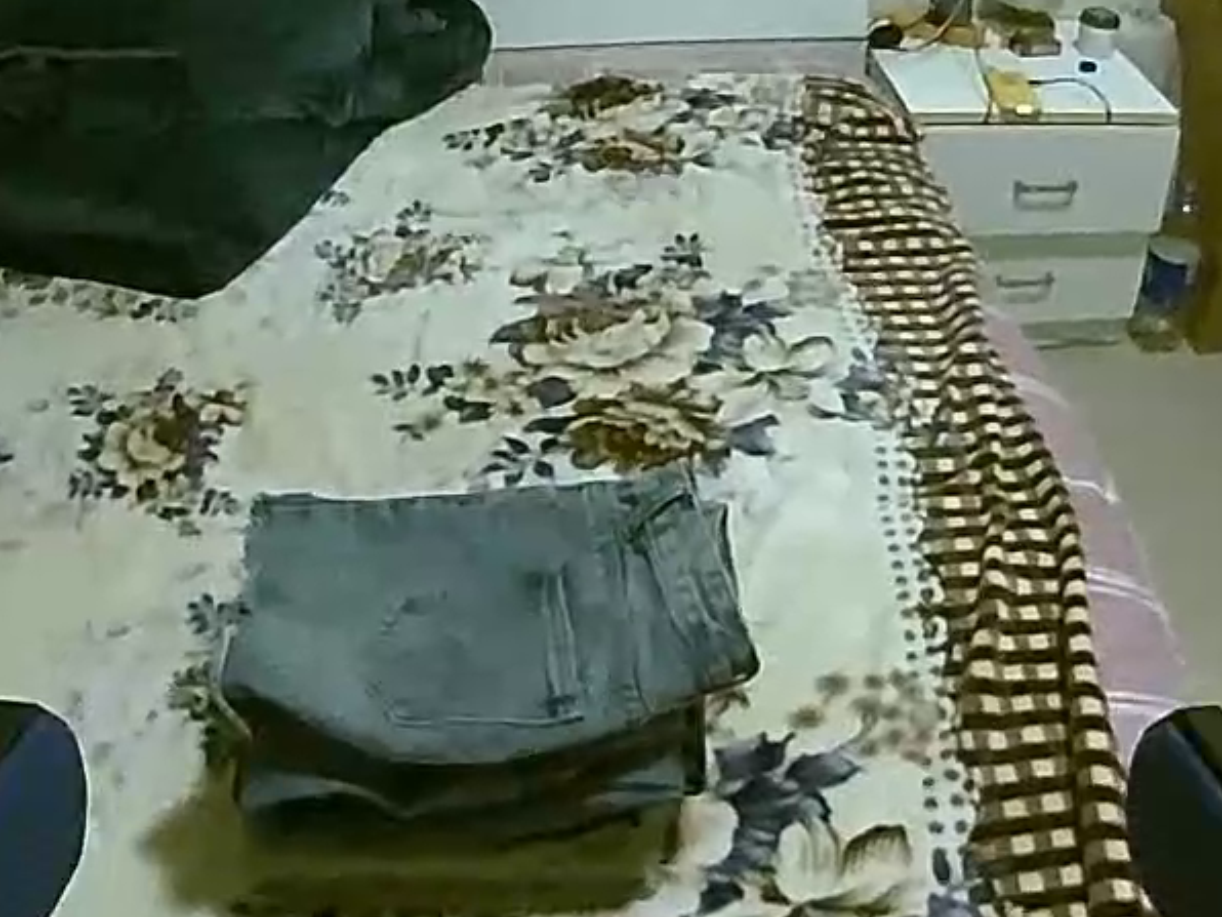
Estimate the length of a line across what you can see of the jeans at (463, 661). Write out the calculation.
Physical size ≈ 30.0 cm
Endpoints: (217, 678), (751, 643)
Size in the image = √((751 - 217)² + (678 - 643)²) = 535 px
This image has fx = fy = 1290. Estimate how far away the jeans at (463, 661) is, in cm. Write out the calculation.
Depth = focal length × physical size / size in the image = 1290 × 30.0 / 535 = 72.3 cm
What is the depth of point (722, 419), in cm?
116.5
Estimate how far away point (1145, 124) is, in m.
1.791
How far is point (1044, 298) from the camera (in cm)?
195.9
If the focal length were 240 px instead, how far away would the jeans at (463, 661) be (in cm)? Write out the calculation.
Depth = focal length × physical size / size in the image = 240 × 30.0 / 535 = 13.5 cm
